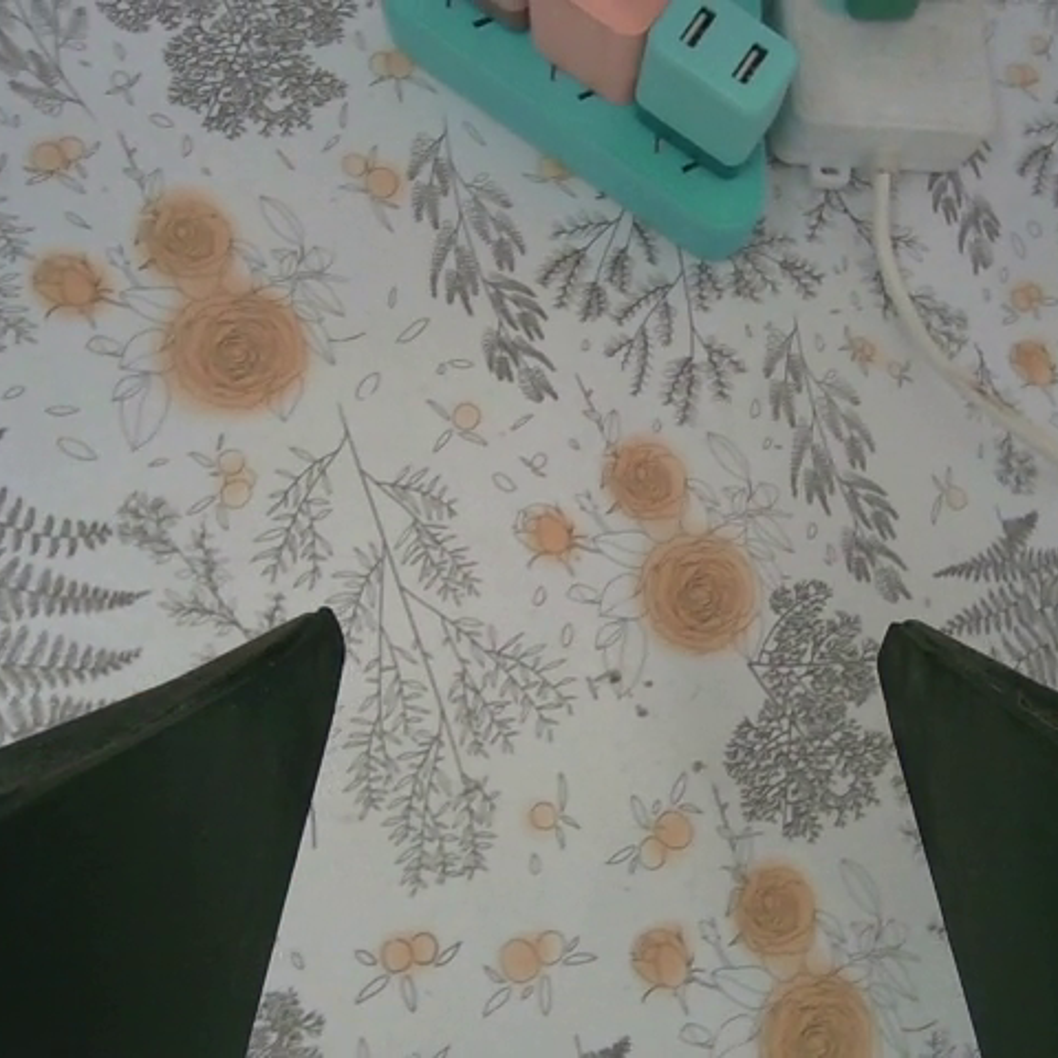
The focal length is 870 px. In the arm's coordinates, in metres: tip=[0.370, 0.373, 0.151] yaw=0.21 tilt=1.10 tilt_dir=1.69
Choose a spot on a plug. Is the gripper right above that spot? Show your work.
Plug: pixel (715, 76)
Where the gripper would land: (538, 676)
Gap right in the image ≈ 0.038 m
Gap up in the image ≈ 0.164 m
Image right, in the arm's axes = (cos(yaw), sin(yaw)) = (cos(0.21), sin(0.21)) = (0.978, 0.208)
Image up, in the arm's axes = (-sin(yaw), cos(yaw)) = (-0.208, 0.978)
Move = gap right · image right + gap up · image up = 0.038 · (0.978, 0.208) + 0.164 · (-0.208, 0.978) = (0.003, 0.168) m
Goal = tip + move = (0.370, 0.373) + (0.003, 0.168) = (0.373, 0.541) m
Length of the move = √(0.003² + 0.168²) = 0.168 m
Lined up (within 0.02 m)? 0.168 ≥ 0.02, so no
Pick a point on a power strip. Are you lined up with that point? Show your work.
Power strip: pixel (887, 93)
Where the gripper would land: (538, 676)
Gap right in the image ≈ 0.116 m
Gap up in the image ≈ 0.205 m
Image right, in the arm's axes = (cos(yaw), sin(yaw)) = (cos(0.21), sin(0.21)) = (0.978, 0.208)
Image up, in the arm's axes = (-sin(yaw), cos(yaw)) = (-0.208, 0.978)
Move = gap right · image right + gap up · image up = 0.116 · (0.978, 0.208) + 0.205 · (-0.208, 0.978) = (0.071, 0.225) m
Goal = tip + move = (0.370, 0.373) + (0.071, 0.225) = (0.441, 0.598) m
Length of the move = √(0.071² + 0.225²) = 0.236 m
Lined up (within 0.02 m)? 0.236 ≥ 0.02, so no
